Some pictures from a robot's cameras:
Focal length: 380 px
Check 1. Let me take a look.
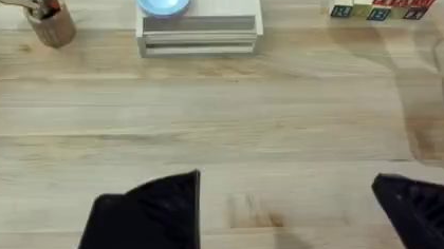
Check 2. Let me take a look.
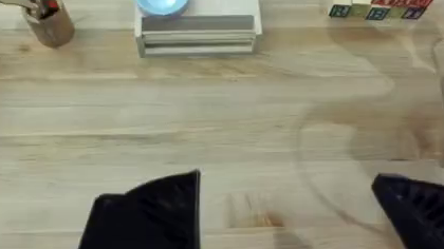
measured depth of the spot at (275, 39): 64 centimetres
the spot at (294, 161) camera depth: 55 centimetres
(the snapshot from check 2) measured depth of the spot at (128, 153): 54 centimetres
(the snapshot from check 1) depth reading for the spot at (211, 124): 57 centimetres
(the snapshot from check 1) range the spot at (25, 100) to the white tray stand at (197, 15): 29 centimetres
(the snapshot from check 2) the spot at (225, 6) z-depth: 59 centimetres
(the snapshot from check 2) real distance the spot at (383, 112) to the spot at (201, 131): 28 centimetres
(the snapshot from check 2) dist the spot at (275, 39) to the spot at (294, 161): 21 centimetres
